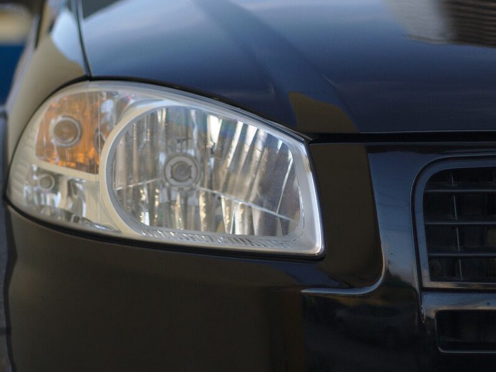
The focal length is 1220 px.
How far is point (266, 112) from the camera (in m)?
1.689
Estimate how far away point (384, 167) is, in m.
1.671
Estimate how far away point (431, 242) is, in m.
1.673
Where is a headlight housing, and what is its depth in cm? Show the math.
Pixel: (166, 170)
Edge pixels: (18, 144), (316, 198)
Size in pixels = sqrt((316 - 18)^2 + (198 - 144)^2) = 303 px
Actual size: about 42.0 cm
Depth = focal length * actual size / size in pixels = 1220 * 42.0 / 303 = 169.1 cm
